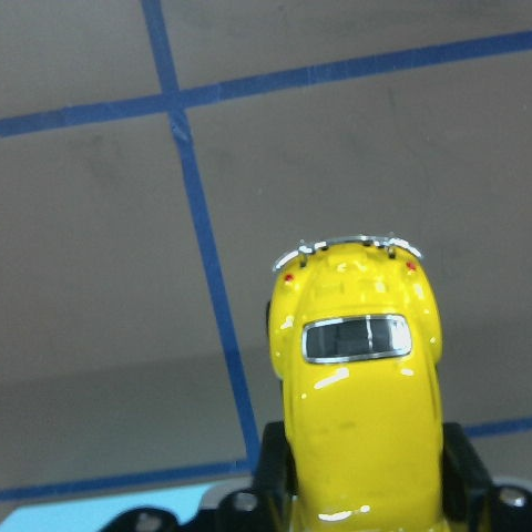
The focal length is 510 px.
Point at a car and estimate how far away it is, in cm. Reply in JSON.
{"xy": [356, 338], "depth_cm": 12.8}
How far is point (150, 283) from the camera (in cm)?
31.2
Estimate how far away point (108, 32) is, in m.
0.276
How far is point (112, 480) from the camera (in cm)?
34.7
